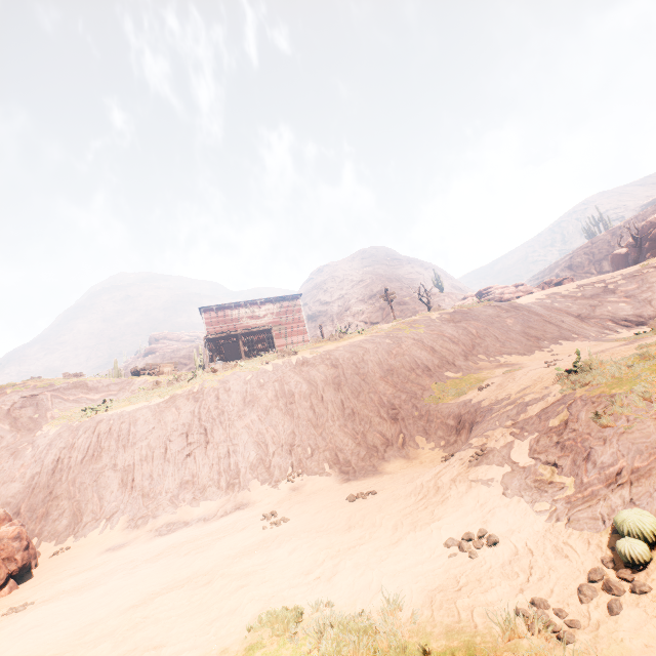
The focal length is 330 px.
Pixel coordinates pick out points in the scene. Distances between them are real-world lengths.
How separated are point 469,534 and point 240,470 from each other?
32.1ft

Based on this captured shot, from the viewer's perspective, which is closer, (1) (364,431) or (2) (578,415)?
(2) (578,415)

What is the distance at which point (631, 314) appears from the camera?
72.8ft

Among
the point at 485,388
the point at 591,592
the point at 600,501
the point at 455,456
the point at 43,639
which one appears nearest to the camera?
the point at 591,592

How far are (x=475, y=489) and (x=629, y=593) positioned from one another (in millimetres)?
3108

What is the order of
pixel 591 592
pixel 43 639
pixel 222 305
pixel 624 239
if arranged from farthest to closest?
pixel 624 239
pixel 222 305
pixel 43 639
pixel 591 592

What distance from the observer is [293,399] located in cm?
1475

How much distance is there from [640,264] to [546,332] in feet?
51.8

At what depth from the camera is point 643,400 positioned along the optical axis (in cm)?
469

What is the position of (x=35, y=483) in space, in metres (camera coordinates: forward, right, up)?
(13.27, -11.84, -6.28)

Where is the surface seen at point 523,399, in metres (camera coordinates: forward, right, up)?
(8.10, 4.82, -1.76)

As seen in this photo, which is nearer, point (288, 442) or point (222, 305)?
point (288, 442)

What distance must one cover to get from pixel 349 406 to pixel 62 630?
1050 centimetres

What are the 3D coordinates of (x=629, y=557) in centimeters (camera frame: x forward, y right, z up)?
(323, 297, -225)

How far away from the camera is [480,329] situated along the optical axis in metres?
18.7

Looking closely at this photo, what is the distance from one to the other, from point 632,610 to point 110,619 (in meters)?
7.04

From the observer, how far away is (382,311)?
160 feet

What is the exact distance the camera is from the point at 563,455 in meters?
5.30

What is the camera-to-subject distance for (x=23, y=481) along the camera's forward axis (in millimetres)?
13531

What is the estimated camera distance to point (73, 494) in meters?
12.4

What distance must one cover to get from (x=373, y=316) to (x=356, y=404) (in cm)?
3558

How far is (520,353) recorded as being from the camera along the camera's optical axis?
52.6 feet

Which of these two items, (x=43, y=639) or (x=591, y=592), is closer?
(x=591, y=592)
